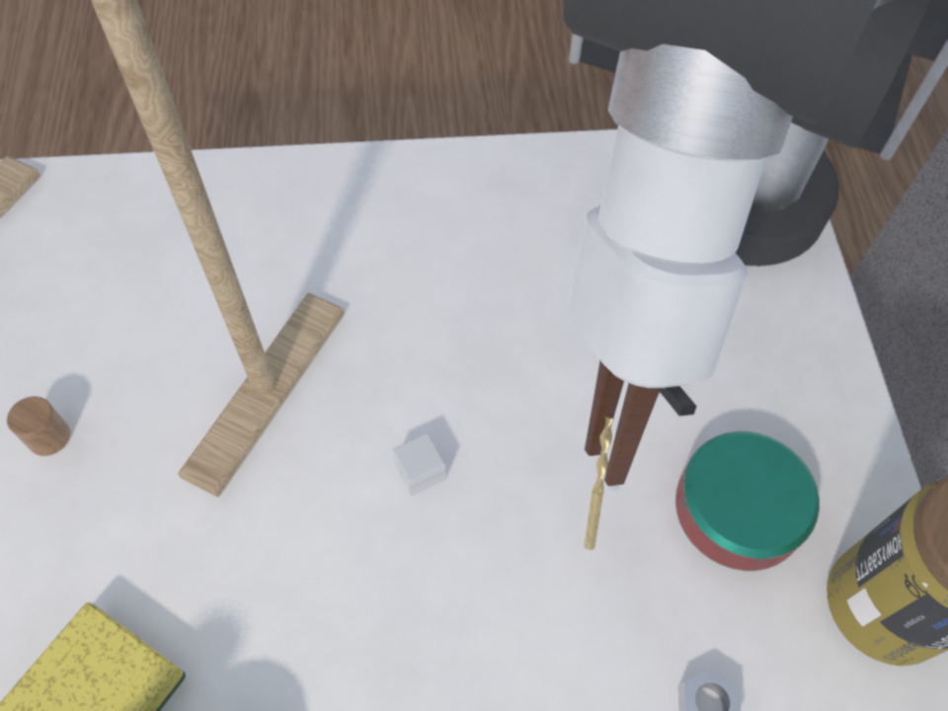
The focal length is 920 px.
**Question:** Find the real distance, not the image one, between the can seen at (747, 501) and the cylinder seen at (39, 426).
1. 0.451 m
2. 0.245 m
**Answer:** 1

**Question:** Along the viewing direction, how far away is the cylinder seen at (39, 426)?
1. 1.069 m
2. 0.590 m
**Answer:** 2

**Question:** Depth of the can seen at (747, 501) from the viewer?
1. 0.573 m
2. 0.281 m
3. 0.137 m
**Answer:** 1

